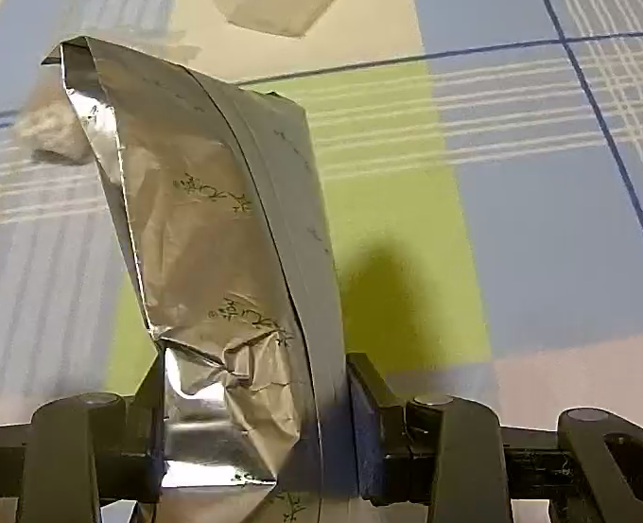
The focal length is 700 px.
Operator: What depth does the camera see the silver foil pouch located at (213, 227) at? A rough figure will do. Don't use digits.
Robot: five inches
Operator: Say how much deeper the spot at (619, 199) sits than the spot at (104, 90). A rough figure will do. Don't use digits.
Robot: six inches
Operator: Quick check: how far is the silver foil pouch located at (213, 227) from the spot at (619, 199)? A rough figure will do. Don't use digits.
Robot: nine inches
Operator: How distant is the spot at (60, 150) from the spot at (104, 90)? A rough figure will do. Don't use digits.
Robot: ten inches
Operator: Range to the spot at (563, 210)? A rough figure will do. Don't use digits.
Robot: eleven inches
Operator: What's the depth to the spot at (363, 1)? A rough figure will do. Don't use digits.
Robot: fifteen inches
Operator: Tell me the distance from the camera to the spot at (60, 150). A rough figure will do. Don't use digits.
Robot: fourteen inches
